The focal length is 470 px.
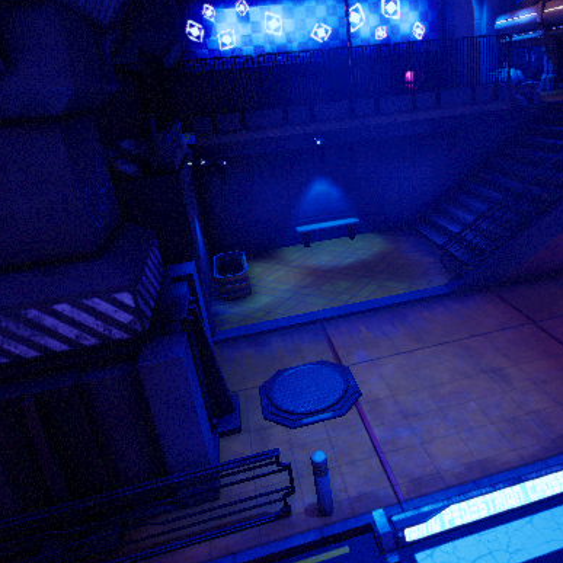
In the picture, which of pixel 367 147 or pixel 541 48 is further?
pixel 541 48

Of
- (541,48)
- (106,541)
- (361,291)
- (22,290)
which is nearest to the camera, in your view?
(22,290)

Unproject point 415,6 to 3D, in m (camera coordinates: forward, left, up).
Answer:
(21.50, -6.62, 13.49)

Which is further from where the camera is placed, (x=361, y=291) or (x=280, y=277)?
(x=280, y=277)

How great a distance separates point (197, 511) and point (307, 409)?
2.64 m

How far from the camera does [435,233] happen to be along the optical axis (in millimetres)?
17112

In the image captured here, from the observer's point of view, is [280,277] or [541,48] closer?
[280,277]

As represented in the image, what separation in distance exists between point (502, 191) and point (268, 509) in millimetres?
13661

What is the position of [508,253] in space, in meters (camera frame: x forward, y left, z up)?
(12.62, -6.60, 0.81)

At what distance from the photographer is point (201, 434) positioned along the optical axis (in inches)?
289

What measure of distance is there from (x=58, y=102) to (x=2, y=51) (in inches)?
28.5

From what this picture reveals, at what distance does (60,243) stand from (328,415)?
5.48 m

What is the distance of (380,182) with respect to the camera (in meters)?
18.0

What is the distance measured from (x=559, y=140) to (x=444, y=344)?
10754 mm

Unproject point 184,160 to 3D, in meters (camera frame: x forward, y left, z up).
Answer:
(13.37, 2.60, 3.40)

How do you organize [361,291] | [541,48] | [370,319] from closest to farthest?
[370,319] < [361,291] < [541,48]

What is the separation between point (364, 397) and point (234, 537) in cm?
358

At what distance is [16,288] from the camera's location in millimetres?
6934

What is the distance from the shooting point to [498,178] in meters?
16.5

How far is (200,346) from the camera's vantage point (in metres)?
8.96

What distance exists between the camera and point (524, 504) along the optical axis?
6727 mm

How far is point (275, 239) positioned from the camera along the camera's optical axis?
18394 mm

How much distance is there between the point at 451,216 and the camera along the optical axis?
17.2 m
